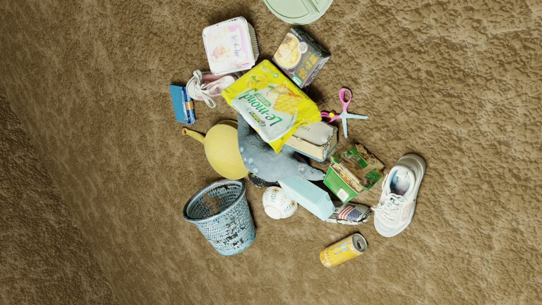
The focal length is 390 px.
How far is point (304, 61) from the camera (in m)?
0.950
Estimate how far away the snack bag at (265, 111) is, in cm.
100.4
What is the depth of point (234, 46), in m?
1.052
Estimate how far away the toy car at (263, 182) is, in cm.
119.5
